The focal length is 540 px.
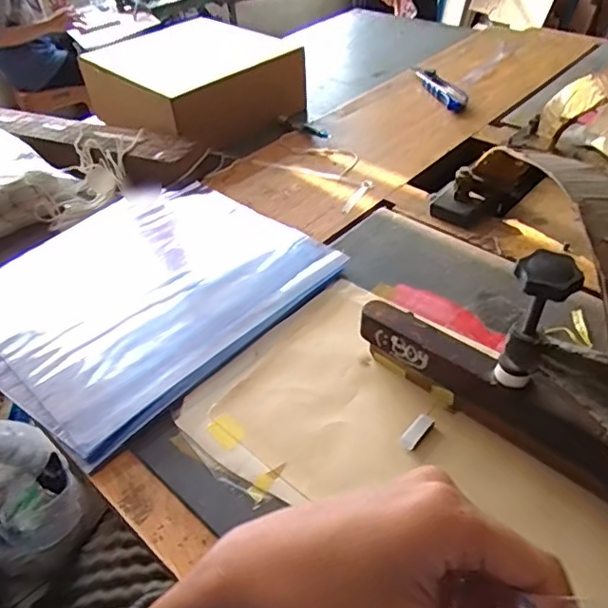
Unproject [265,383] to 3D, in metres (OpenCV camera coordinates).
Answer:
(-0.033, 0.067, 0.462)

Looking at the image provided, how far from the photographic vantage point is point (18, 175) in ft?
2.201

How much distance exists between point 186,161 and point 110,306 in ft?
0.739

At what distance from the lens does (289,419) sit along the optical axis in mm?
433

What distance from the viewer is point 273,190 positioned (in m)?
0.709

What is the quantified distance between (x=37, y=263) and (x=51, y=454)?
26.66 inches

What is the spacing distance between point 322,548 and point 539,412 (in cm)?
22.7

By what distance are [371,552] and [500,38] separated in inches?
45.51

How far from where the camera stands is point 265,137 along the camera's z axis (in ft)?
2.878

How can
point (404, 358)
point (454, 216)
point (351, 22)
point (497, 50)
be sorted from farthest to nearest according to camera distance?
point (351, 22) → point (497, 50) → point (454, 216) → point (404, 358)

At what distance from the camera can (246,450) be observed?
1.362ft

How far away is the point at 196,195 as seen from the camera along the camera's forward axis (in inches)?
28.09

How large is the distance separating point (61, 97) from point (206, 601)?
266.0cm

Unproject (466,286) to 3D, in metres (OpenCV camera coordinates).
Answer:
(0.167, -0.018, 0.556)

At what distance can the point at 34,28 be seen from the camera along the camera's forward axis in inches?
88.94

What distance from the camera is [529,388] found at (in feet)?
1.205

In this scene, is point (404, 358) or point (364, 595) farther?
point (404, 358)

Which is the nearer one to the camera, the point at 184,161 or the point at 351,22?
the point at 184,161

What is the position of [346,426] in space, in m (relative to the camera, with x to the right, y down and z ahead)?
(0.033, 0.096, 0.429)

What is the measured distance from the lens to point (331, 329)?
1.663ft

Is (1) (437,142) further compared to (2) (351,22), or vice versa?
(2) (351,22)

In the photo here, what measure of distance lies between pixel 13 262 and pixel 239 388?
1.104 feet

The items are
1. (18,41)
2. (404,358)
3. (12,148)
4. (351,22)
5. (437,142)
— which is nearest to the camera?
(404,358)
